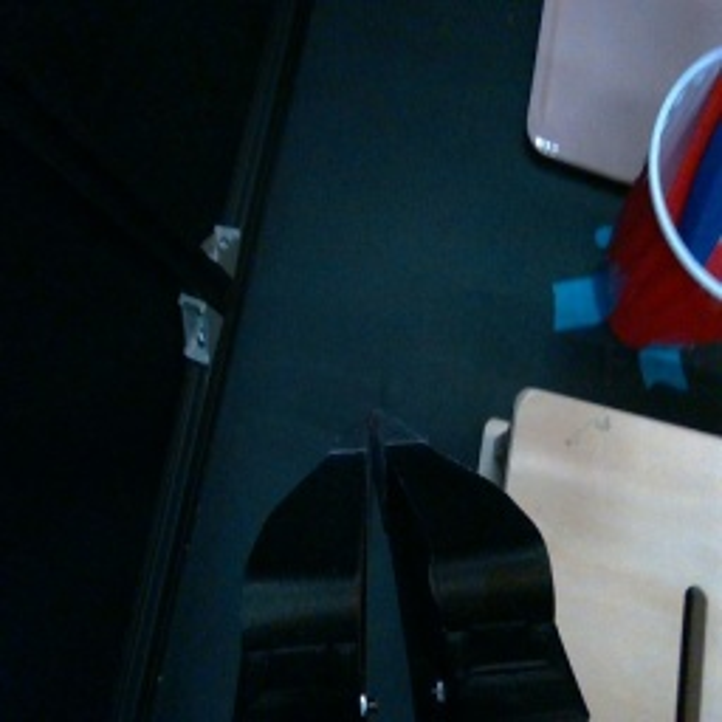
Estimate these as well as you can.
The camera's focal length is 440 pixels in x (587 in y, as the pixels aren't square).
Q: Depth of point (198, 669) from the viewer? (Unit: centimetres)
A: 28.0 centimetres
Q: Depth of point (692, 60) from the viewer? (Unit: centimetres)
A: 28.7 centimetres
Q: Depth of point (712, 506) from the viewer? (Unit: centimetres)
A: 16.9 centimetres
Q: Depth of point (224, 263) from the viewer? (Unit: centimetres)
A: 28.5 centimetres
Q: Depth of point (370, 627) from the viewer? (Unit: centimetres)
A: 26.8 centimetres
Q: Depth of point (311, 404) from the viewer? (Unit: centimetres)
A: 29.1 centimetres
